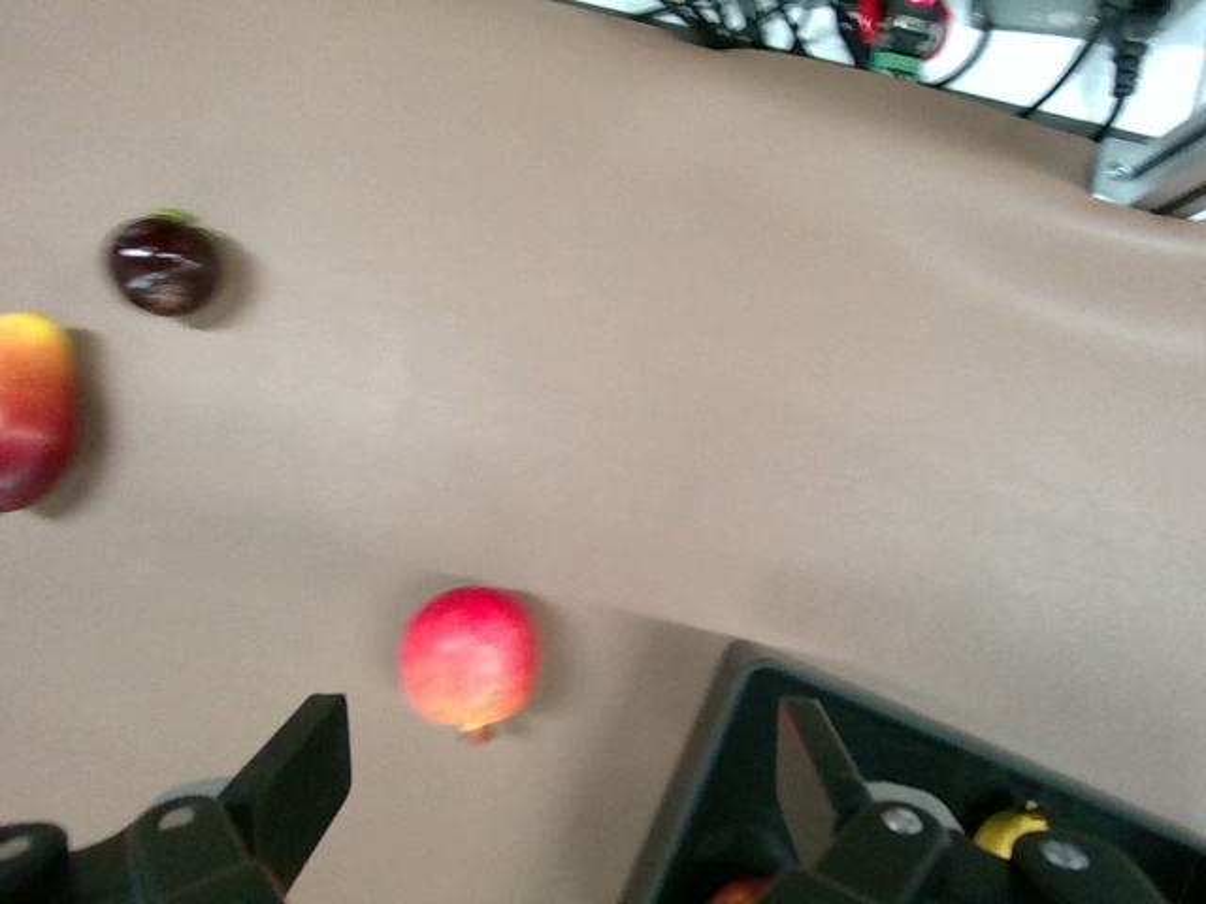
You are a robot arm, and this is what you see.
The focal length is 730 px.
After swapping the pinkish-red crowned fruit at pixel column 472, row 645 with the dark fruit at pixel column 161, row 255, is the dark fruit at pixel column 161, row 255 on the left or right side of the pinkish-red crowned fruit at pixel column 472, row 645, as seen by the camera?
Answer:
Right.
For a loop over y counting up from 0 in top-left-origin pixel coordinates, which is reached first, the dark fruit at pixel column 161, row 255 or the pinkish-red crowned fruit at pixel column 472, row 645?
Answer:
The dark fruit.
In a top-to-bottom list of what's in the photo, would the pinkish-red crowned fruit at pixel column 472, row 645 be placed ahead of the dark fruit at pixel column 161, row 255?
Answer:
No.
Sweeping a sheet leftward across the whole view, which ends up covered last: the dark fruit at pixel column 161, row 255 or the pinkish-red crowned fruit at pixel column 472, row 645?
Answer:
The dark fruit.
